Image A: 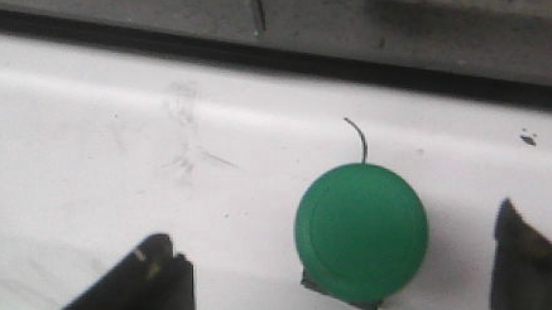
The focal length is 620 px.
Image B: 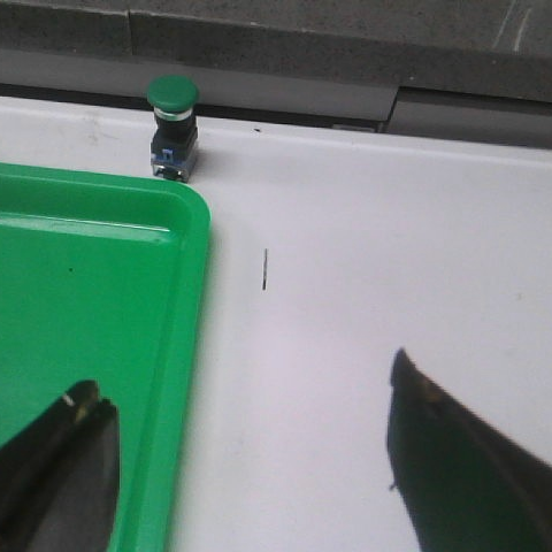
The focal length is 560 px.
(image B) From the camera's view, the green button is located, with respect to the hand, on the left.
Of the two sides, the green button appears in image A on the right.
